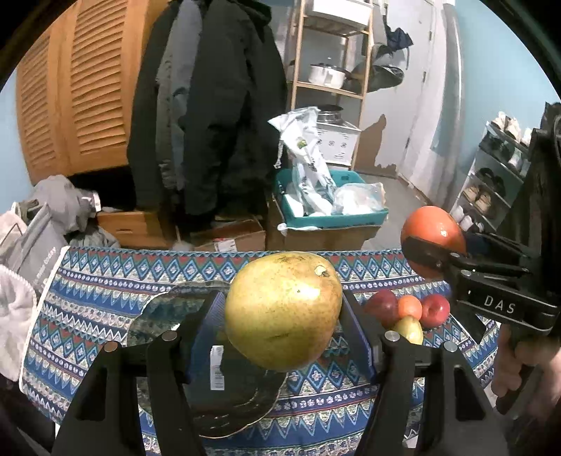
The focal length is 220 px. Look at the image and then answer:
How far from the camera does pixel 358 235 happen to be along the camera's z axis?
0.685 meters

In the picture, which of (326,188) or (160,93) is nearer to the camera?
(160,93)

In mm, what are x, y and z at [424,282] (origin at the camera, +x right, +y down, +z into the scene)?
(354, 112, 428)

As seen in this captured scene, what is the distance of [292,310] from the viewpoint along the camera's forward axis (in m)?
0.090

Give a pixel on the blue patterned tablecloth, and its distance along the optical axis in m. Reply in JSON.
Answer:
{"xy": [98, 298], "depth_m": 0.301}

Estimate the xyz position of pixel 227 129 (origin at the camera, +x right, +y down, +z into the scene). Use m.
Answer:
(-0.134, -0.275, 0.497)

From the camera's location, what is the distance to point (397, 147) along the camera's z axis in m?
1.628

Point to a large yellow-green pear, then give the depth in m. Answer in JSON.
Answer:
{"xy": [282, 310], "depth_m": 0.090}

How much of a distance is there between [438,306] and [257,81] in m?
0.696

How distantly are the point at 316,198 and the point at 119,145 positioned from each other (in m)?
0.685

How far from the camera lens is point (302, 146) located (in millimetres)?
553

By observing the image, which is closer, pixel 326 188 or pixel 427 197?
pixel 326 188

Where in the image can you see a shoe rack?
(491, 189)

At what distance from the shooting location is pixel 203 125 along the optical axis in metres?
0.449

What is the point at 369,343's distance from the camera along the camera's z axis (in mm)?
71

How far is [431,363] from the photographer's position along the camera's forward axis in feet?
0.193

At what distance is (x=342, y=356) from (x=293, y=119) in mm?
566

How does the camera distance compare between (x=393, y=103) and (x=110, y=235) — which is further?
(x=393, y=103)

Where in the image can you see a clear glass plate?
[228,393]

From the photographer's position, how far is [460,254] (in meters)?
0.100

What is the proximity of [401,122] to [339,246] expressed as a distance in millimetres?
1542
